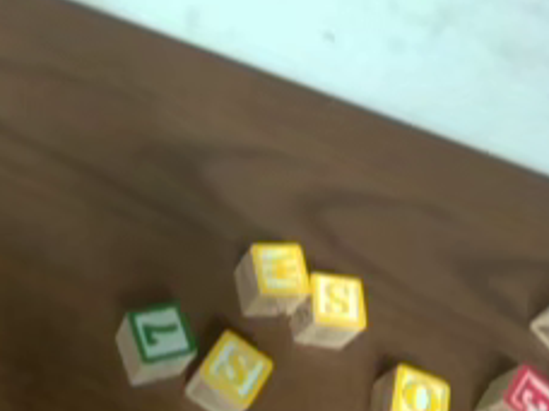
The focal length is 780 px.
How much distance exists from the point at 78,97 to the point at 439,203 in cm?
24.8

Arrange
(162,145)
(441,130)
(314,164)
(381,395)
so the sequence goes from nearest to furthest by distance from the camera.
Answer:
(381,395)
(162,145)
(314,164)
(441,130)

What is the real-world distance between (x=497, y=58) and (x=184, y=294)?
250mm

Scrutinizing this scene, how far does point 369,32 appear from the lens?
20.69 inches

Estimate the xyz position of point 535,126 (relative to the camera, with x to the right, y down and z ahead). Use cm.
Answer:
(16.9, -5.3, 56.8)

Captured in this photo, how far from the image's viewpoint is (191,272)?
1.492 ft

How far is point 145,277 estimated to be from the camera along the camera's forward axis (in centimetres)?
44.3

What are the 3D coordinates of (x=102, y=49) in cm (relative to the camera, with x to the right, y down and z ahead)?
(-11.7, -10.7, 52.2)

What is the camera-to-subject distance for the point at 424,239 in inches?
20.86

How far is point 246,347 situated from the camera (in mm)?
408

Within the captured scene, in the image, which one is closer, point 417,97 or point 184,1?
point 184,1

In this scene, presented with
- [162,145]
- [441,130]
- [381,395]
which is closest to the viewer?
[381,395]

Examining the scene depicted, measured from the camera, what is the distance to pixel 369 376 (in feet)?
1.516

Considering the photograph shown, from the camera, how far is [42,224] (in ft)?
1.430

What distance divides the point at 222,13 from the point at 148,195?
143mm

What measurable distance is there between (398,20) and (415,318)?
185mm

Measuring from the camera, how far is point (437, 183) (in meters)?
0.560

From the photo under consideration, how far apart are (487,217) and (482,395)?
0.129 m

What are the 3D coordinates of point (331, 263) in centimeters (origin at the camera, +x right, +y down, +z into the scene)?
(3.2, 3.5, 49.5)

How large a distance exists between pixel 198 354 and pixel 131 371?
0.142 ft

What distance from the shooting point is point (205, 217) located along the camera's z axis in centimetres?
47.9

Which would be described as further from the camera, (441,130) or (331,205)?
(441,130)

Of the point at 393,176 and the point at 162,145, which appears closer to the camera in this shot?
the point at 162,145
